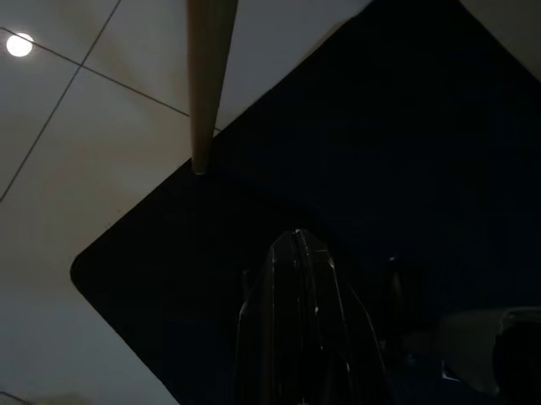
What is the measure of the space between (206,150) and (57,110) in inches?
13.81

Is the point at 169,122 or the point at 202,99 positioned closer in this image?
the point at 202,99

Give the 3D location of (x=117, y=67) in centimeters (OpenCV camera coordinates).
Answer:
(-31.5, -27.4, 67.0)

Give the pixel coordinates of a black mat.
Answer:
(380, 169)

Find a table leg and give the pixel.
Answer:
(207,76)

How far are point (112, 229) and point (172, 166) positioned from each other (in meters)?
0.164

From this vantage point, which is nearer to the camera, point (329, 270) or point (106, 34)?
point (329, 270)

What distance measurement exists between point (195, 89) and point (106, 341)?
491 mm

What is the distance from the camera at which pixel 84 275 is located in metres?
0.605

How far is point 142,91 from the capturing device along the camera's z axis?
66.7cm

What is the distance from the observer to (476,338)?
0.382m

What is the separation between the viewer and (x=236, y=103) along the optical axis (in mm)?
671

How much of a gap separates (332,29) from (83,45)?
52.3cm

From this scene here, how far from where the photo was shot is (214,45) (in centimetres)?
30.0

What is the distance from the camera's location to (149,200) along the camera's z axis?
0.635 m

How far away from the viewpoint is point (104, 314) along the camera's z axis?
598 mm

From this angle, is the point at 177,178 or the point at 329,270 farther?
the point at 177,178

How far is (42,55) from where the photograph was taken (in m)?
0.663

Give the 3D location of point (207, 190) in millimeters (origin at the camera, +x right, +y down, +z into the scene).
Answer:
(-123, -23, 644)
